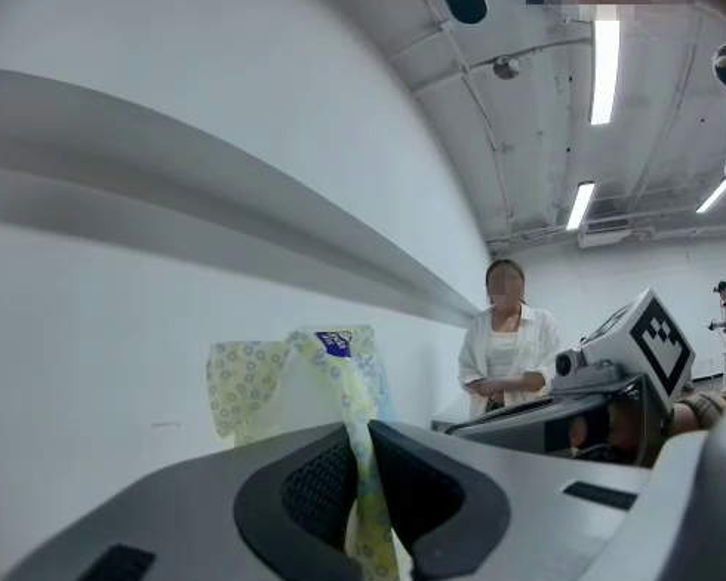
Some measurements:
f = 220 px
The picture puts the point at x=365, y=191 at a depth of 21.6 inches.
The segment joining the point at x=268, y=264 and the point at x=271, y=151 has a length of 9.3 inches.
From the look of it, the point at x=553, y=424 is 3.5 inches from the camera.
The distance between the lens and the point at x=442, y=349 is 52.8 inches.
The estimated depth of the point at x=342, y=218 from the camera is 19.8 inches.
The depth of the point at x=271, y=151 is 13.1 inches.
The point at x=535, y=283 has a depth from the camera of 134.9 inches.
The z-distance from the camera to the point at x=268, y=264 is 19.0 inches.
